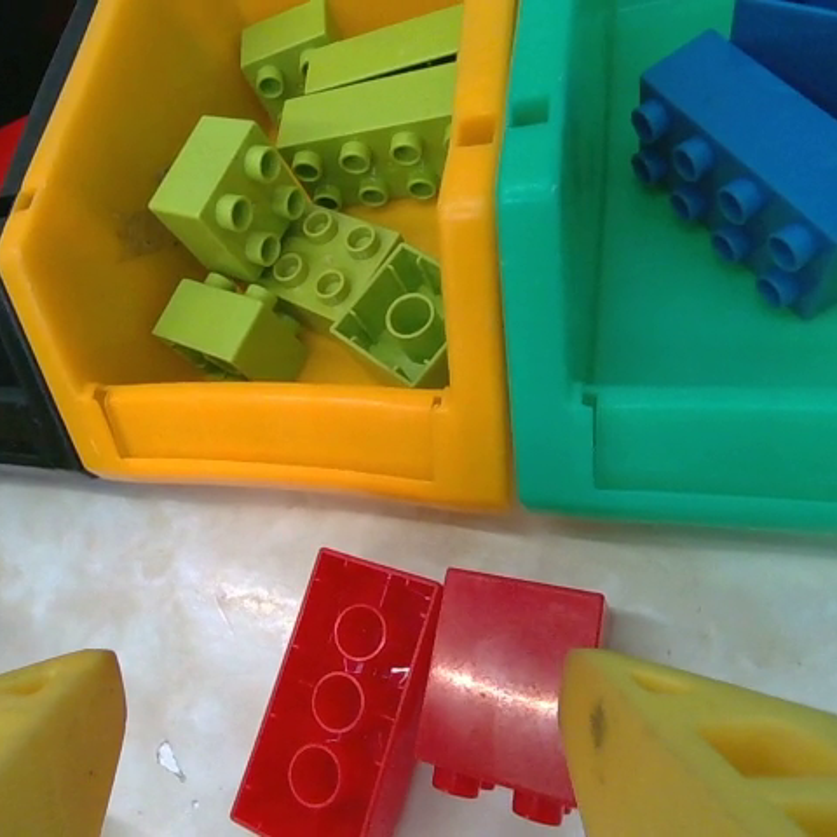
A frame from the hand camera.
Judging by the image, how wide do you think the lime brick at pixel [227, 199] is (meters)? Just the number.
0.036

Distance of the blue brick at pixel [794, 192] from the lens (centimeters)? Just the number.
13.9

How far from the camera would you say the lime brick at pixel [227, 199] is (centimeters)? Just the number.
17.7

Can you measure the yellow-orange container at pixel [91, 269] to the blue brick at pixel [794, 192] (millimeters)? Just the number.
165

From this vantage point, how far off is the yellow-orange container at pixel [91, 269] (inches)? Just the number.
7.2

